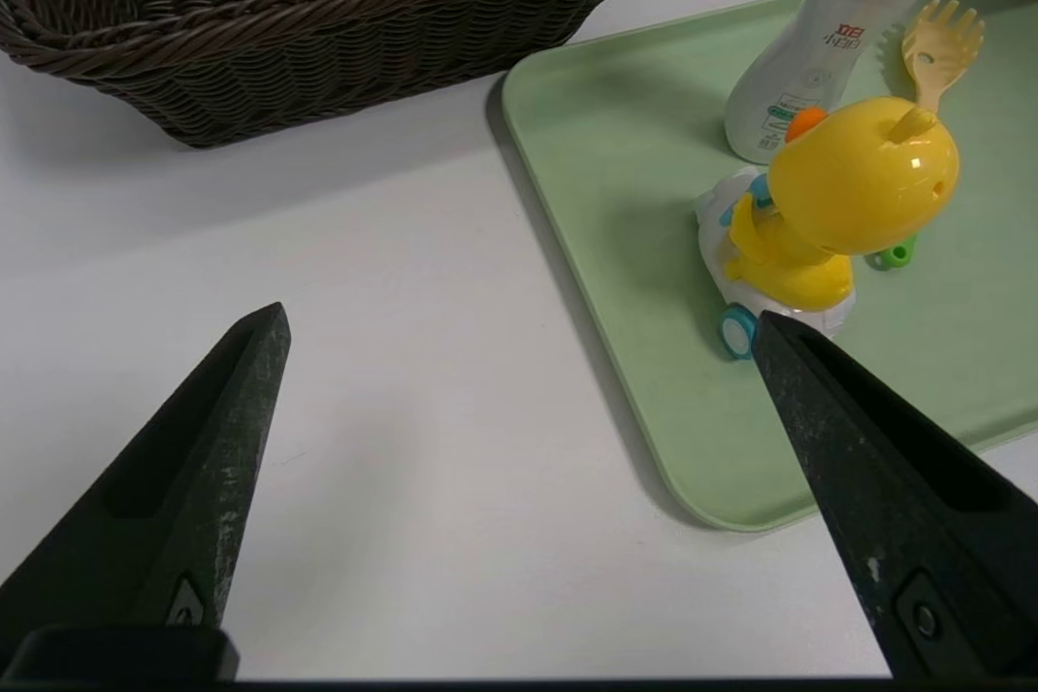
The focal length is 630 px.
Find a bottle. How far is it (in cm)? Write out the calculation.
Location: (796, 82)
Endpoints: (779, 34), (845, 87)
Size in pixels = √((845 − 779)² + (87 − 34)²) = 85 px
Actual size ≈ 3.8 cm
Distance = focal length × actual size / size in pixels = 630 × 3.8 / 85 = 28.2 cm
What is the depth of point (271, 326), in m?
0.112
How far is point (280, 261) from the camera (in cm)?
31.0
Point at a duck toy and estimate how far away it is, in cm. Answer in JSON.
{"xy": [850, 188], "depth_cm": 20.4}
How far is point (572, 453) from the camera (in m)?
0.277
